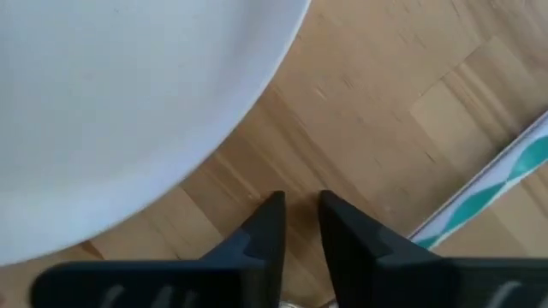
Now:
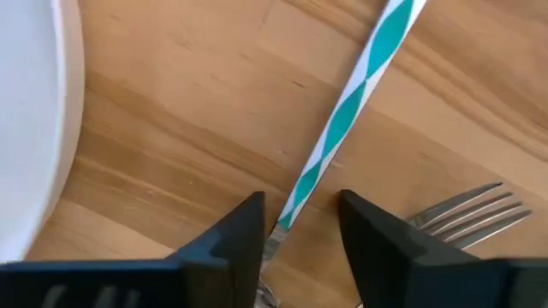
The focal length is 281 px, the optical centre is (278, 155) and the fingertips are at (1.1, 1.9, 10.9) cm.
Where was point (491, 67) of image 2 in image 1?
out of view
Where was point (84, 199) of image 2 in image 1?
[193, 188]
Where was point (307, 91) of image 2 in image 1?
[433, 165]
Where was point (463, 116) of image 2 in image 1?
out of view
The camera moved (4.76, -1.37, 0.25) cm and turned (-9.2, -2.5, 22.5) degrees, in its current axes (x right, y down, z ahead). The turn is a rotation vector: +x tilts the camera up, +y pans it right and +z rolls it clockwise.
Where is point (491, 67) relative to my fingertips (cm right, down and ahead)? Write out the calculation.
Match in image 1: out of view, so can't triangulate
Depth by eye ≈ 9.5 cm
Right of the camera = (x − centre x) × depth ÷ focal length = (491 − 278) × 9.5 ÷ 281 = 7.2 cm
Down from the camera = (y − centre y) × depth ÷ focal length = (67 − 155) × 9.5 ÷ 281 = -3.0 cm
Offset = (right, down, depth) − fingertips = (7.2, -3.0, 9.5) − (1.1, 1.9, 10.9) = (6.1, -4.9, -1.4) cm
Would the fingertips close on that exact spot? no
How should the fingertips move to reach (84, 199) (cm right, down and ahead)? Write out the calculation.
Match in image 1: (193, 188)
Lens distortion: small
Corrected for the turn = (193, 188) rotated by (9.2, 2.5, -22.5) degrees = (217, 171)
Shift in x = 217 − 84 = 133 px
Pixels from centre = 217 − 278 = -61 px
Depth = (focal length × move right − pixels from centre × move ahead) ÷ shift = (281 × 4.76 − (-61) × 0.25) ÷ 133 = (1337.56 − (-15.25)) ÷ 133 = 1352.81 ÷ 133 = 10.2 cm
Right of the camera ≈ -7.2 cm
Down from the camera ≈ 1.6 cm
Offset = (right, down, depth) − fingertips = (-7.2, 1.6, 10.2) − (1.1, 1.9, 10.9) = (-8.3, -0.3, -0.7) cm
Would the fingertips close on that exact spot? no
